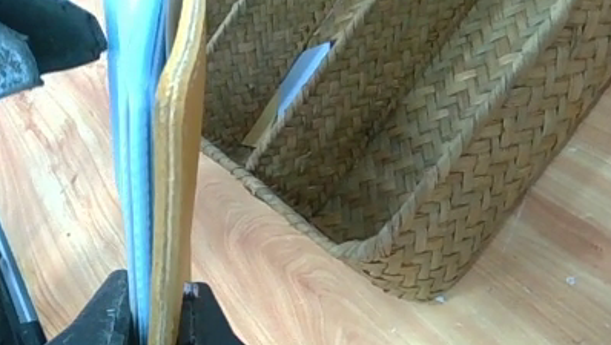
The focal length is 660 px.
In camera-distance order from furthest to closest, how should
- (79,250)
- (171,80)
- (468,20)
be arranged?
(79,250)
(468,20)
(171,80)

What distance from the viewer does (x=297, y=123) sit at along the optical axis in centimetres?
31.7

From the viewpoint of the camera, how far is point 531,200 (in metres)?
0.298

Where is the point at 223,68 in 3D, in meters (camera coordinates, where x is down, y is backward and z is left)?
(-0.060, -0.380, 0.048)

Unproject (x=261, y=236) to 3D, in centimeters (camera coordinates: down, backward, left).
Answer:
(3.7, -37.6, 2.6)

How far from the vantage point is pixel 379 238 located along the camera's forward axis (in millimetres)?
253

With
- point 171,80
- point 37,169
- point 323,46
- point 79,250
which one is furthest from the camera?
point 37,169

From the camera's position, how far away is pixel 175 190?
0.313 ft

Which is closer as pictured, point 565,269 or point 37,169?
point 565,269

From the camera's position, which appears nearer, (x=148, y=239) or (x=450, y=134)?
(x=148, y=239)

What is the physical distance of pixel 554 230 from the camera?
288 millimetres

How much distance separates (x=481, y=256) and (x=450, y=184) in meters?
0.053

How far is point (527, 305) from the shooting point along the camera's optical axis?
0.281 metres

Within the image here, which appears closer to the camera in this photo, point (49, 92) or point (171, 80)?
point (171, 80)

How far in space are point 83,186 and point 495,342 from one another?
341 millimetres

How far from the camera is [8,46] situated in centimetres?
17.7

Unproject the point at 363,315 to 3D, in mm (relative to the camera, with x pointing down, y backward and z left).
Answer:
(68, -320, -26)

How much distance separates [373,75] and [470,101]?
0.047 meters

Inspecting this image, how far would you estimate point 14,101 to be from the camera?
0.640 metres

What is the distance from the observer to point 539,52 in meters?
0.257

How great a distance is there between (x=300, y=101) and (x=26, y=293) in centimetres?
31.2

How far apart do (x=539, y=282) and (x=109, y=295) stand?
0.205 m
